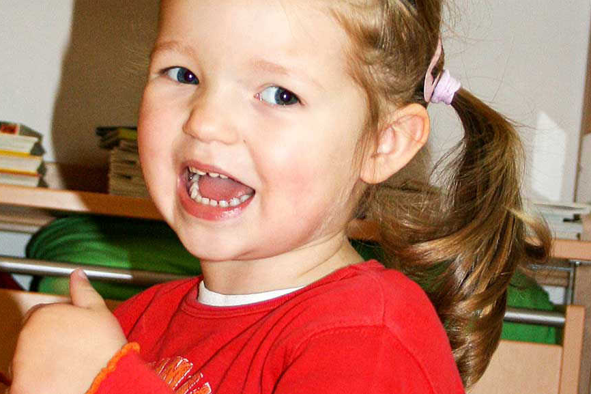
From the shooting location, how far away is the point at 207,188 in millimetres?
718

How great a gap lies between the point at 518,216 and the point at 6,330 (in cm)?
59

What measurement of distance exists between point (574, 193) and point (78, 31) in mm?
768

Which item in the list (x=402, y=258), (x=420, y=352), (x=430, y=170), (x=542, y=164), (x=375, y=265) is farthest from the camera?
(x=542, y=164)

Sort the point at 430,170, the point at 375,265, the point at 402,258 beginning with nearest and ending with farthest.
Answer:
1. the point at 375,265
2. the point at 402,258
3. the point at 430,170

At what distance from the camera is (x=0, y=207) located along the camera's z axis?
1.37m

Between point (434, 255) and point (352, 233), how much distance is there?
225mm

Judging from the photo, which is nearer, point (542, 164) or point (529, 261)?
point (529, 261)

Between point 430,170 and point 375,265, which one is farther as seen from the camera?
point 430,170

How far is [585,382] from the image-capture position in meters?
1.32

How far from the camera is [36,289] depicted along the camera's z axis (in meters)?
1.34

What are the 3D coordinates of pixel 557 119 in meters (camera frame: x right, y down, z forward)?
(0.39, -0.12, 1.62)

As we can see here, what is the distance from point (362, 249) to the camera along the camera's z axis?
48.1 inches

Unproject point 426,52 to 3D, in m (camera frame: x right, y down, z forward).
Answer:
(0.10, -0.11, 0.82)

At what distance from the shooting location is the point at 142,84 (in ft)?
5.20

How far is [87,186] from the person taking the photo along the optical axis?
1543 millimetres

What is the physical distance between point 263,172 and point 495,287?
0.97 feet

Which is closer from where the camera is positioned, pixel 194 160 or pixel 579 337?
pixel 194 160

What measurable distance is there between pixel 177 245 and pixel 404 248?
42 centimetres

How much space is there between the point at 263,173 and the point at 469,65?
980mm

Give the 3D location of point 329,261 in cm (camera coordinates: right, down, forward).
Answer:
(3, 5, 79)

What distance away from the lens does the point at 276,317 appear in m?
0.72

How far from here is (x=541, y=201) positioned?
1309 millimetres
